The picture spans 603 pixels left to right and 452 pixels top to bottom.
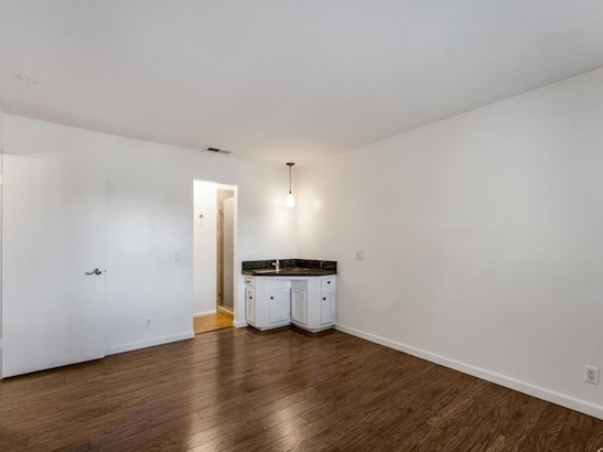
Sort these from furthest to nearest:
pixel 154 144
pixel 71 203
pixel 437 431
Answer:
pixel 154 144
pixel 71 203
pixel 437 431

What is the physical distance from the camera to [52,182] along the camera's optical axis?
330 centimetres

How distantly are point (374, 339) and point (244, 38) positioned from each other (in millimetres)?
3546

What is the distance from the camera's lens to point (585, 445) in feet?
6.07

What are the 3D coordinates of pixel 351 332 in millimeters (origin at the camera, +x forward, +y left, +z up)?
(4230, -714, -1511)

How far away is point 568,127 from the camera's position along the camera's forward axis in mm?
2323

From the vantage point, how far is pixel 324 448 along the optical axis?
1.92 m

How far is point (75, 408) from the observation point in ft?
8.13

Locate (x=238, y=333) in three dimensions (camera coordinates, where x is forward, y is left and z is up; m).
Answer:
(4.35, 0.89, -1.54)

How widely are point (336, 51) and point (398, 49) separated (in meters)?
0.42

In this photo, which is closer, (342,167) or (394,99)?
(394,99)

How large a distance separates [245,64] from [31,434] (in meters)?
2.99

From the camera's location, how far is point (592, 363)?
2164 millimetres

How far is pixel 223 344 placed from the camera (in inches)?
154

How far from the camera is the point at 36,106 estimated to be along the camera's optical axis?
3.00 m

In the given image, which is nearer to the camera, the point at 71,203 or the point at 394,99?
the point at 394,99

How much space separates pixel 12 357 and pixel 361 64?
4.16 meters

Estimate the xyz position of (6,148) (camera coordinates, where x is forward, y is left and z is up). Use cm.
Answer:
(319, 297, 78)

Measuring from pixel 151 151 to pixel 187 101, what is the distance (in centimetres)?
148

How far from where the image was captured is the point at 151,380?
2.94 m

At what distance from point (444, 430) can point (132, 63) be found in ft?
11.3

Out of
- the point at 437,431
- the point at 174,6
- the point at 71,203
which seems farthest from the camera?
the point at 71,203

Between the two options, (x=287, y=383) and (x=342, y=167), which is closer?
(x=287, y=383)
